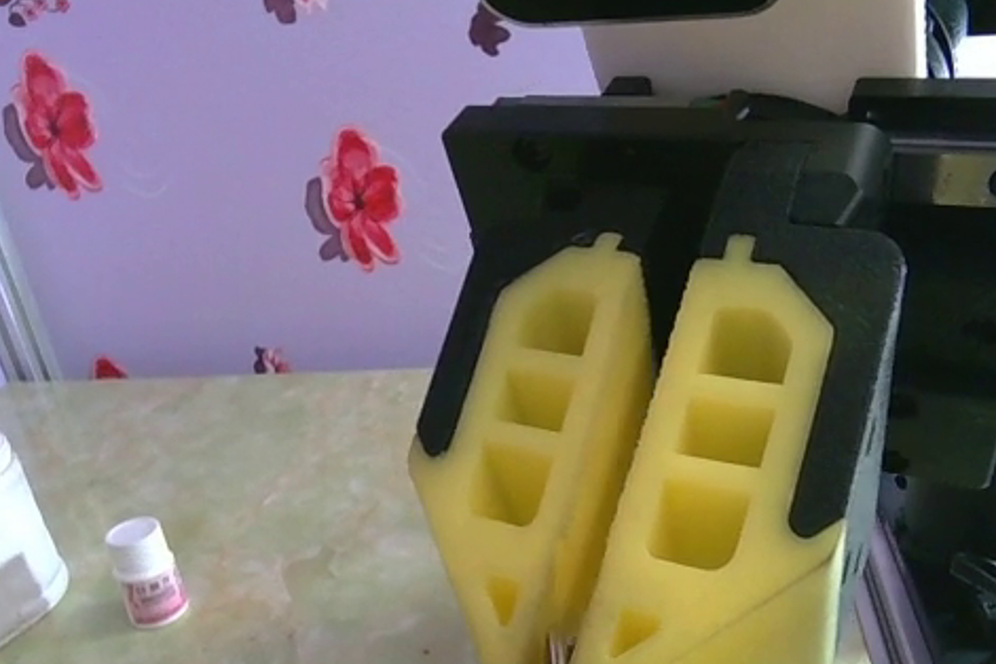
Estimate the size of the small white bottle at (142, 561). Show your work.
Real size ≈ 5.6 cm
Endpoints: (128, 520), (164, 624)
Size in the image = sqrt((164 - 128)^2 + (624 - 520)^2) = 110 px
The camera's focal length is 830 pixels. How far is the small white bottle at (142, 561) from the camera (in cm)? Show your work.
Distance from the camera = focal length * real size / size in the image = 830 * 5.6 / 110 = 42.3 cm
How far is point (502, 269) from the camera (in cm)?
12.1
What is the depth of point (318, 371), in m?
0.782
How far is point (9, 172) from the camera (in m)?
0.739
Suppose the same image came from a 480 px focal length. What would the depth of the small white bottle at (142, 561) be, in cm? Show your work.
Distance from the camera = focal length * real size / size in the image = 480 * 5.6 / 110 = 24.4 cm
